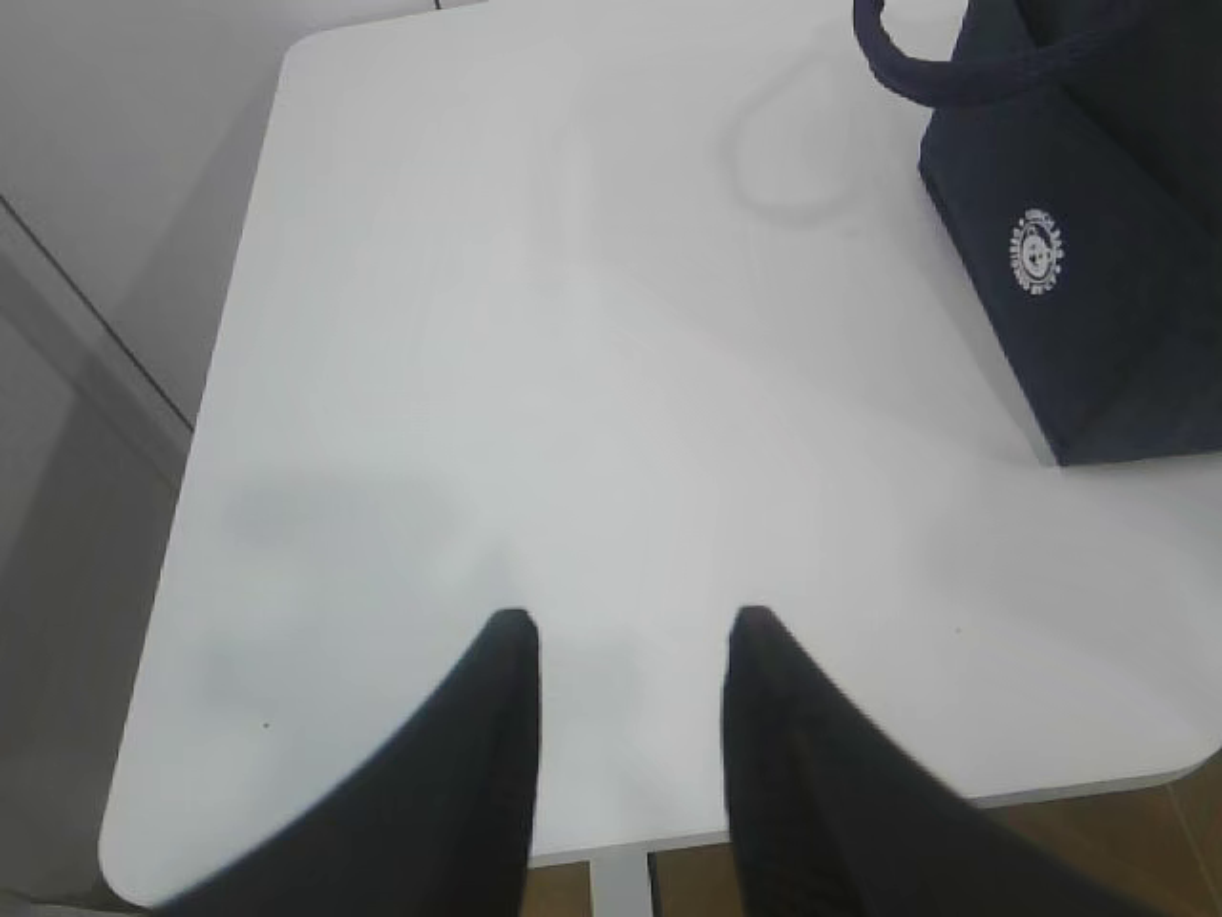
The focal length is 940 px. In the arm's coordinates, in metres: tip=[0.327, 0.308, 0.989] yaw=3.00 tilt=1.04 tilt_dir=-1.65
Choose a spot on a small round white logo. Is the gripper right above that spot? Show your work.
Small round white logo: at (1035, 251)
Spot straight below the gripper: below the image
Gap right in the image: about 0.152 m
Gap up in the image: about 0.252 m
Image right, in the arm's axes = (cos(yaw), sin(yaw)) = (cos(3.00), sin(3.00)) = (-0.990, 0.141)
Image up, in the arm's axes = (-sin(yaw), cos(yaw)) = (-0.141, -0.990)
Move = gap right * image right + gap up * image up = 0.152 * (-0.990, 0.141) + 0.252 * (-0.141, -0.990) = (-0.186, -0.228) m
New position = tip + move = (0.327, 0.308) + (-0.186, -0.228) = (0.141, 0.080) m
Length of the move = sqrt((-0.186)^2 + (-0.228)^2) = 0.294 m
Lined up (within 0.02 m)? 0.294 >= 0.02, so no
